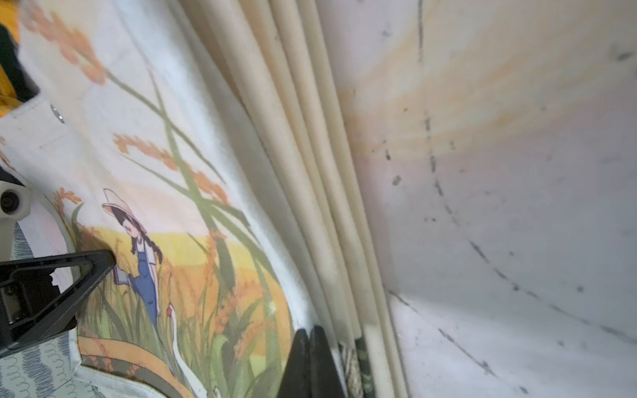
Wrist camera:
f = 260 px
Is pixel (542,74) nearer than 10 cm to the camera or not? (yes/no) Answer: yes
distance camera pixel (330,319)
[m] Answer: roughly 0.095 m
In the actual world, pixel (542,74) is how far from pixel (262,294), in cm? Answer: roughly 12.2 cm
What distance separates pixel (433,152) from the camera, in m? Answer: roughly 0.079 m
